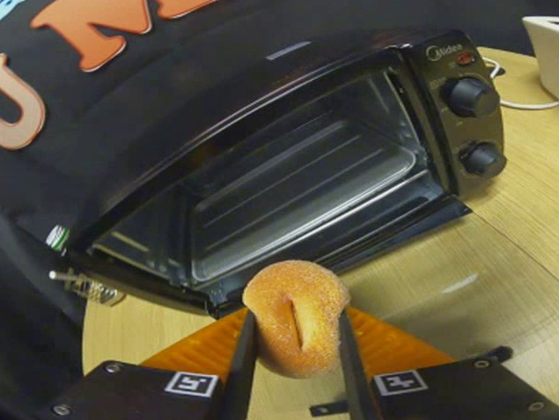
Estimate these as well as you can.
How far off is the spot at x=477, y=146 from whoever took this picture?
A. 18.0 cm
B. 30.8 cm
A
Need to know the nearer one: the spot at x=443, y=218 or the spot at x=426, y=37.
A. the spot at x=426, y=37
B. the spot at x=443, y=218
A
How much is the distance from the spot at x=237, y=333 to the spot at x=400, y=174?
A. 8.7 cm
B. 18.0 cm
B
distance from camera to the spot at x=400, y=174?
A. 58.6 cm
B. 22.2 cm
C. 36.1 cm
D. 13.7 cm
B
Has the spot at x=411, y=111 got more than 24 cm of space between it and the camera?
A. Yes
B. No
B
What's the straight distance from the spot at x=477, y=146 over to the spot at x=426, y=37?
A. 6.1 cm
B. 10.0 cm
C. 3.7 cm
B
Determine whether the spot at x=237, y=333 is positioned farther from the camera than the spot at x=427, y=115.
A. No
B. Yes
A
